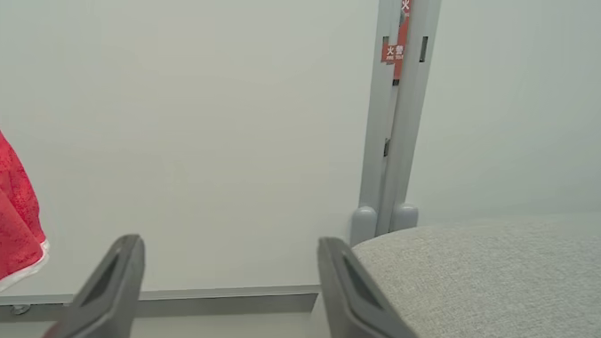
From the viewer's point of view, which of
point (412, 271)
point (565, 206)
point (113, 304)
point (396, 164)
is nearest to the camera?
point (113, 304)

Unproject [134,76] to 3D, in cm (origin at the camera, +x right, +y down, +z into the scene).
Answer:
(-24.1, -13.7, 61.9)

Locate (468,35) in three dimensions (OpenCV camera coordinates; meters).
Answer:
(0.233, -0.187, 0.690)

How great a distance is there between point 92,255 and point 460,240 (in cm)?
58.3

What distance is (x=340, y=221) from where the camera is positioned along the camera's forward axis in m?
0.764

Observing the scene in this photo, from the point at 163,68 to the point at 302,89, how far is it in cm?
20.8

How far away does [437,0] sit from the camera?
0.666 meters

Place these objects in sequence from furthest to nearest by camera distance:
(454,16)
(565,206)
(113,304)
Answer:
1. (565,206)
2. (454,16)
3. (113,304)

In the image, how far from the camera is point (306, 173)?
72.2 cm

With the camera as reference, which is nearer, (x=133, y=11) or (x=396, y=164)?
(x=133, y=11)

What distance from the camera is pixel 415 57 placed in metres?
0.692

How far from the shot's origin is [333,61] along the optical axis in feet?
2.189

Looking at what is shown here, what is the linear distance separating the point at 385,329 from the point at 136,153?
64.2 centimetres

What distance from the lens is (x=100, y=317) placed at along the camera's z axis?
0.074m

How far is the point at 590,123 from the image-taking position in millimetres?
771

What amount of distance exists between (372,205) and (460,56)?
0.255 metres

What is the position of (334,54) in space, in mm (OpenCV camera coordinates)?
(46, -162, 664)

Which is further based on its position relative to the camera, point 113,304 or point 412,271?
point 412,271

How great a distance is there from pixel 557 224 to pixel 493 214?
34.2 cm

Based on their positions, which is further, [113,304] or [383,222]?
[383,222]

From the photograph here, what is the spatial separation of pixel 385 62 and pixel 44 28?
0.491 m

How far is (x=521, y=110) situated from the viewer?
2.445 feet

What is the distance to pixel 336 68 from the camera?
0.671m
